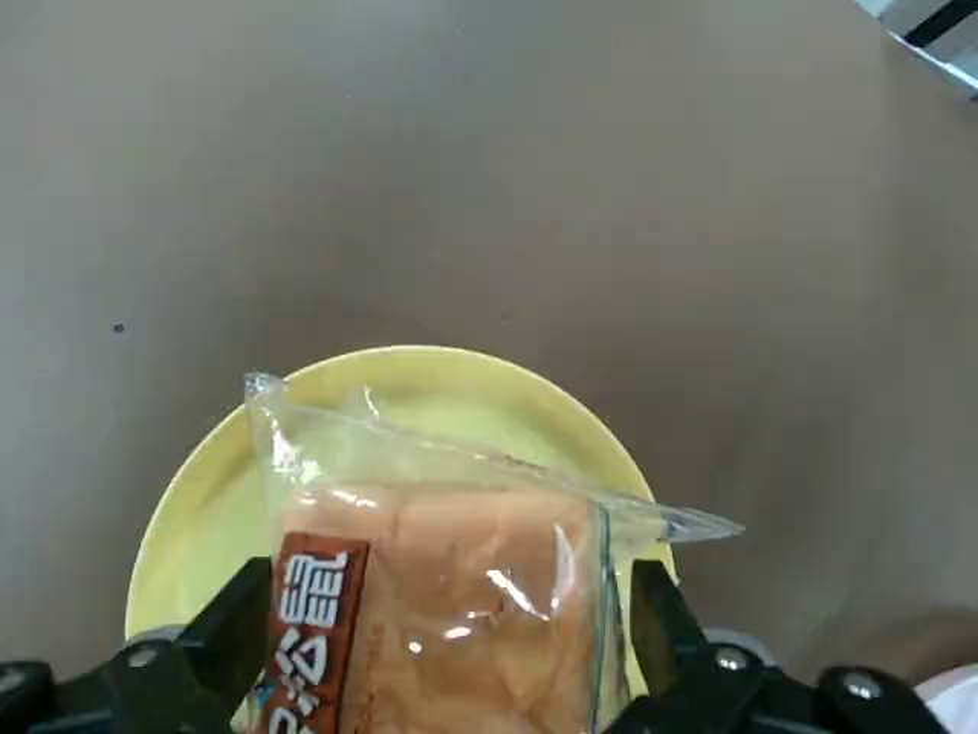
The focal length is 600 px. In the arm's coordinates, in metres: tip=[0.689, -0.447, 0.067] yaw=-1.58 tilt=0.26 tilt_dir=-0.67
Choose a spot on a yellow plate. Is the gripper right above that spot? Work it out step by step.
Yellow plate: pixel (460, 393)
Where the gripper would land: (460, 567)
Error right in the image: about 0.006 m
Error up in the image: about 0.049 m
Image right, in the arm's axes = (cos(yaw), sin(yaw)) = (cos(-1.58), sin(-1.58)) = (-0.009, -1.000)
Image up, in the arm's axes = (-sin(yaw), cos(yaw)) = (1.000, -0.009)
Move = error right * image right + error up * image up = 0.006 * (-0.009, -1.000) + 0.049 * (1.000, -0.009) = (0.049, -0.006) m
Goal = tip + move = (0.689, -0.447) + (0.049, -0.006) = (0.738, -0.453) m
Length of the move = sqrt(0.049^2 + (-0.006)^2) = 0.049 m
Lined up (within 0.02 m)? 0.049 >= 0.02, so no
